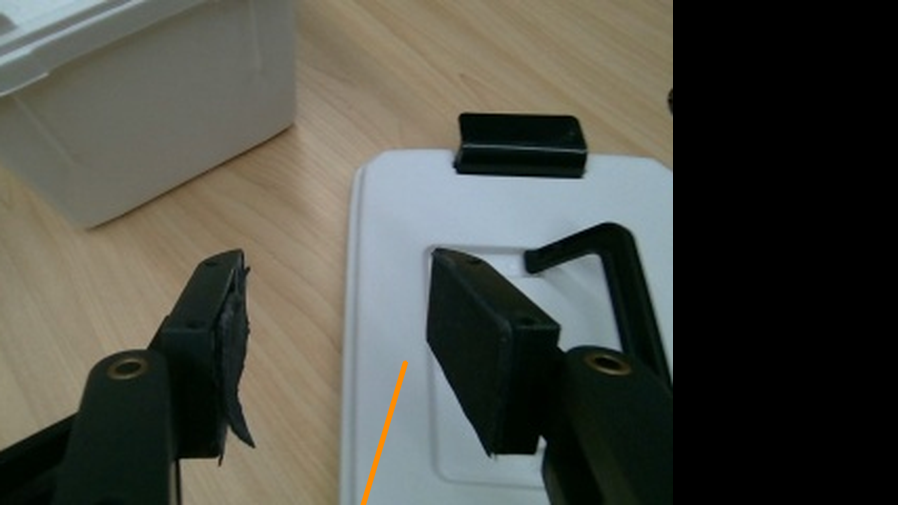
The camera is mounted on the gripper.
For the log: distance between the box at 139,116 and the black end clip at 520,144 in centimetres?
Estimated: 19.5 cm.
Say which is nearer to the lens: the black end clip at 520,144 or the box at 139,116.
Looks like the box.
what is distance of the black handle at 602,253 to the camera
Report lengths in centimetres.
Maybe 20.3 cm.
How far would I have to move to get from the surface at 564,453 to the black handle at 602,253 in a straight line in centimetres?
~16.0 cm
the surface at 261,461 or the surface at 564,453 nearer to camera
Looks like the surface at 564,453.
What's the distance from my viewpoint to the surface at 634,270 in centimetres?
Somewhere near 19.1 cm.
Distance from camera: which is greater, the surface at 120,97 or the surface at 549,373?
The surface at 120,97 is further away.
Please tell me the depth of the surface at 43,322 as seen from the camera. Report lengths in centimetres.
24.2 cm from the camera.
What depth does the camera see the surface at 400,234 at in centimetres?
Its depth is about 24.1 cm.
